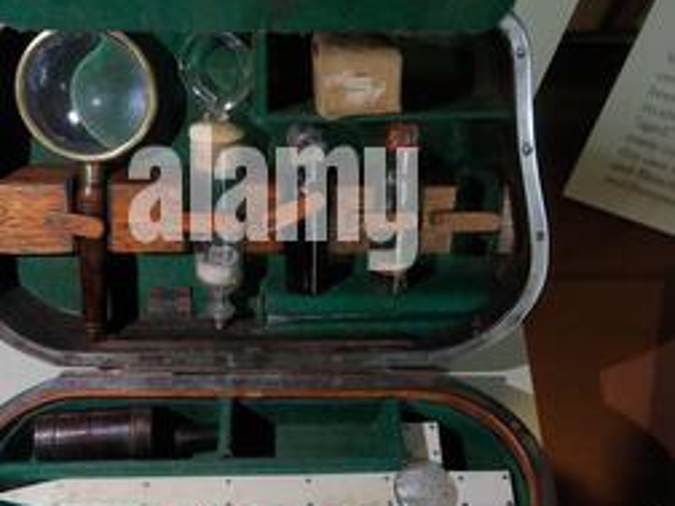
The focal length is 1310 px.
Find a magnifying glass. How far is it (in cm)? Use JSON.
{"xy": [87, 127], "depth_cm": 68.0}
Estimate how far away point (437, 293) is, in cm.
70.0
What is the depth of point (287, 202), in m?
0.67
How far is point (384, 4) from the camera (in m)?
0.61
